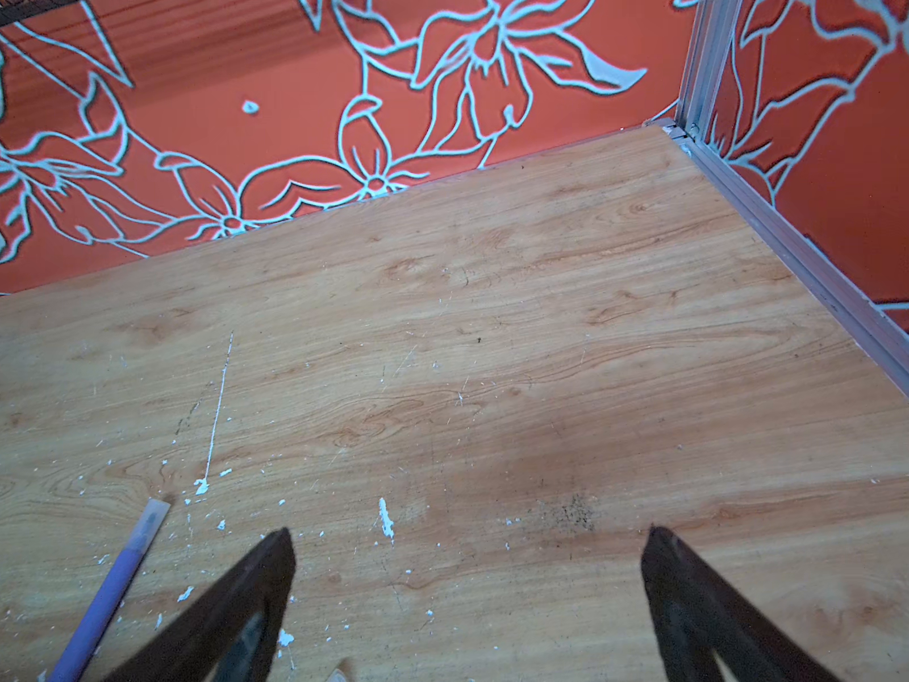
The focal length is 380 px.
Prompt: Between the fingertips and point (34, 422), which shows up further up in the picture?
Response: Point (34, 422)

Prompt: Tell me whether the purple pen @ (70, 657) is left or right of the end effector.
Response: Left

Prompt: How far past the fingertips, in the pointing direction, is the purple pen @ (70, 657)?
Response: 0.079 meters

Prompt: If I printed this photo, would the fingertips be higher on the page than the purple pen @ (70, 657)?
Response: Yes

